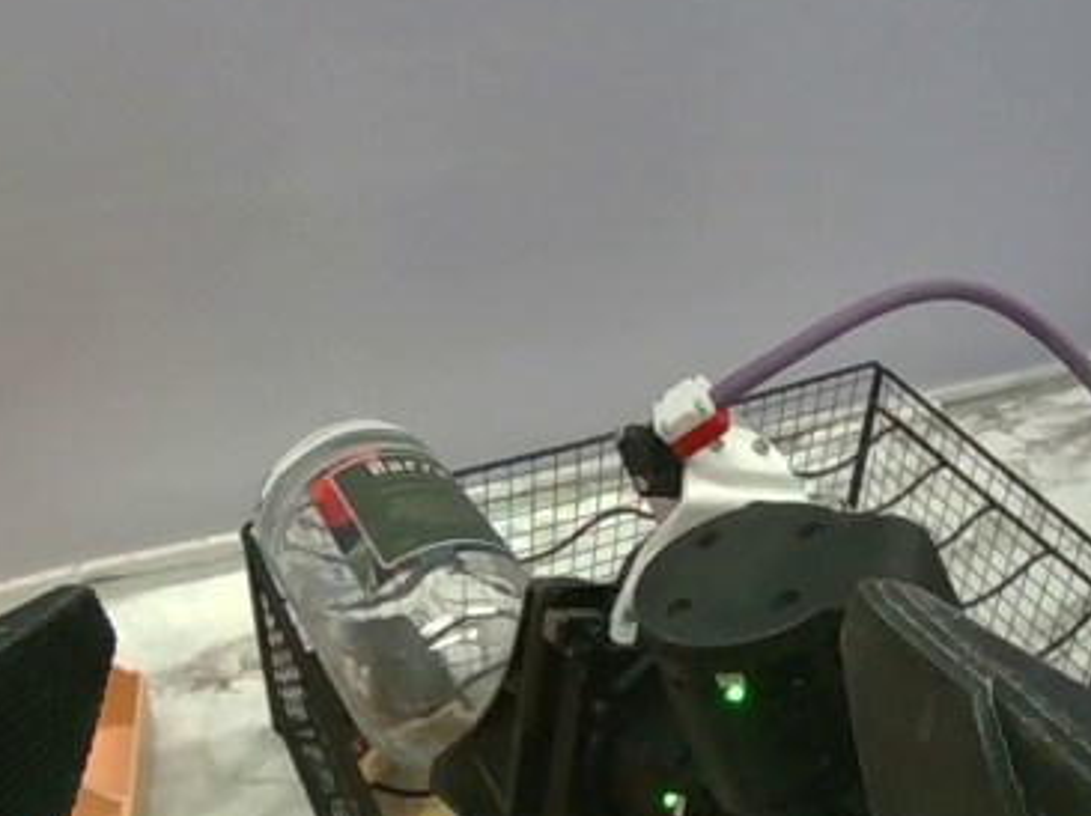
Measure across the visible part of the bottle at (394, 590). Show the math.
Actual size ≈ 8.9 cm
Endpoints: (310, 648), (489, 525)
Size in the image = √((489 − 310)² + (648 − 525)²) = 217 px
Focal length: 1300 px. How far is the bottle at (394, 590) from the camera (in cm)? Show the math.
Distance = focal length × actual size / size in the image = 1300 × 8.9 / 217 = 53.3 cm
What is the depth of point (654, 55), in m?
0.74
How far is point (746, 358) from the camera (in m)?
0.90
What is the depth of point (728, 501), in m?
0.39
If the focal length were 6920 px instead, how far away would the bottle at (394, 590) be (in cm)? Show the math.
Distance = focal length × actual size / size in the image = 6920 × 8.9 / 217 = 283.8 cm
